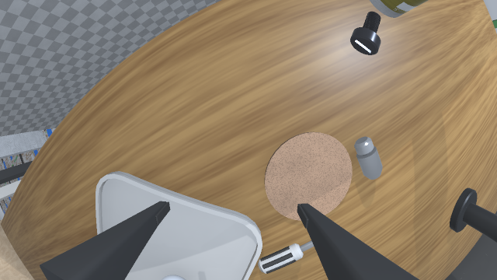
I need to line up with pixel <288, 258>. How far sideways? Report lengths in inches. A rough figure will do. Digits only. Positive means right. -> 2
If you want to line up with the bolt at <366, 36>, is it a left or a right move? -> right
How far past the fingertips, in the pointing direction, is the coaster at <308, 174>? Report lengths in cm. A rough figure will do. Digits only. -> 5
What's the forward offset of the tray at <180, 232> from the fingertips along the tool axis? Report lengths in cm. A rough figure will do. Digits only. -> 5
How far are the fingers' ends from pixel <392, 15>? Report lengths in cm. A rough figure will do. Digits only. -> 27
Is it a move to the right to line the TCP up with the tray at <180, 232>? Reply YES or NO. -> NO
